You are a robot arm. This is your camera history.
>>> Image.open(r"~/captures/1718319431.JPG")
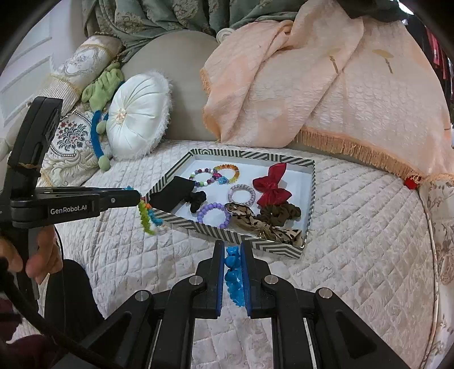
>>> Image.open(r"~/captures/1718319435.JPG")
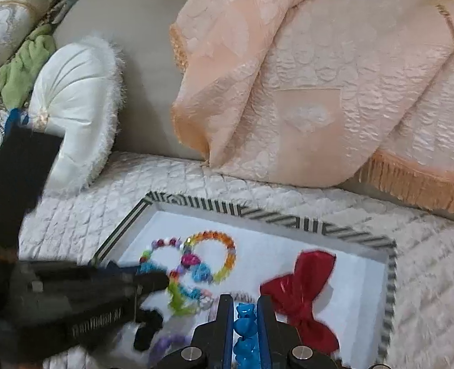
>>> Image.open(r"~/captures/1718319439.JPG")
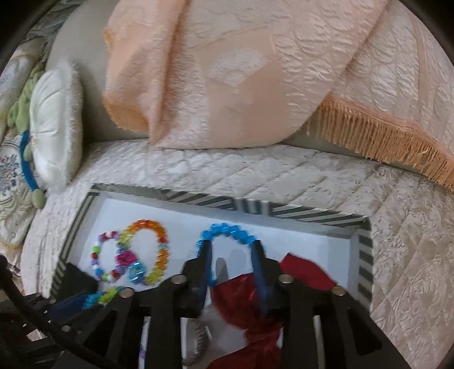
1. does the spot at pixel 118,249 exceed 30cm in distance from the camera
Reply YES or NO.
NO
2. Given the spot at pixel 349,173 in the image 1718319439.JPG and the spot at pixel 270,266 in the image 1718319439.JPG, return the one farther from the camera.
The spot at pixel 349,173 in the image 1718319439.JPG
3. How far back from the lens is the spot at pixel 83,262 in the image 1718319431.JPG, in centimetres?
28.9cm
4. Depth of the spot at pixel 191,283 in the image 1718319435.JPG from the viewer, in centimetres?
26.4cm
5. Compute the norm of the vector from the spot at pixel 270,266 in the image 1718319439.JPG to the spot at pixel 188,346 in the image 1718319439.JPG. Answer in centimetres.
10.3cm
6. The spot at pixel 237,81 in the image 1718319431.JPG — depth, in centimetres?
40.2cm
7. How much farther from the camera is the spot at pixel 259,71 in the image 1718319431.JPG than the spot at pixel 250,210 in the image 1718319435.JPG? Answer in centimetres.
9.3cm
